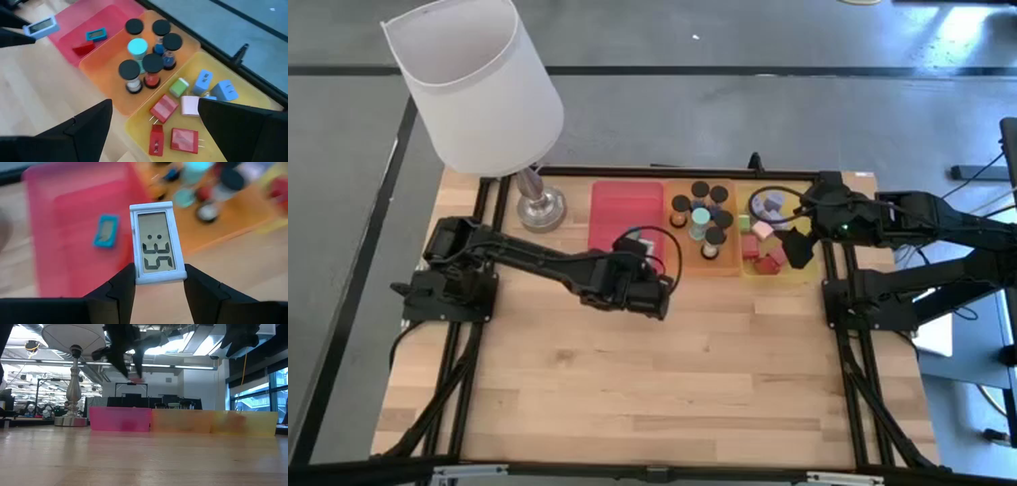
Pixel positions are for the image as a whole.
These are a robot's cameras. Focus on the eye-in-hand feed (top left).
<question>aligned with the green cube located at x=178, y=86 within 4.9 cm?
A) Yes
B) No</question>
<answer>B) No</answer>
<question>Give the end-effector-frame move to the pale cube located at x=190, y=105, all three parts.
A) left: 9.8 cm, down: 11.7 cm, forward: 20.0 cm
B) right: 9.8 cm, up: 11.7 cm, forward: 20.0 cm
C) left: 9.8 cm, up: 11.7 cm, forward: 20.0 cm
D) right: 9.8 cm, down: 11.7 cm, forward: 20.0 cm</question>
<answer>D) right: 9.8 cm, down: 11.7 cm, forward: 20.0 cm</answer>
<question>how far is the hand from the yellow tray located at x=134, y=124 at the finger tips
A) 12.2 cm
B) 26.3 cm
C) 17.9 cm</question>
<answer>B) 26.3 cm</answer>
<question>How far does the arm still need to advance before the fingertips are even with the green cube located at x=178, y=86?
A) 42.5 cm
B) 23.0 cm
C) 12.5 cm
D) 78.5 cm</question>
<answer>B) 23.0 cm</answer>
